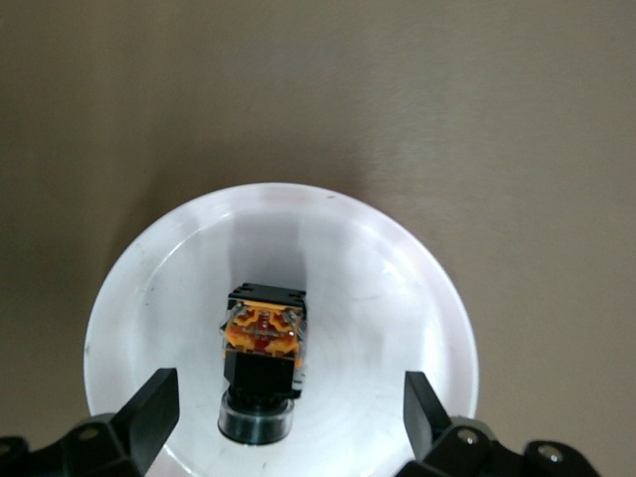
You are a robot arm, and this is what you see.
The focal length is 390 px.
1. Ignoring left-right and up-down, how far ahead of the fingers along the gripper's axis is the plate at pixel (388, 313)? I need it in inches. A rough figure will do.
Around 1 in
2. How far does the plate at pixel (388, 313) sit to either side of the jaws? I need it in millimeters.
Right: 45 mm
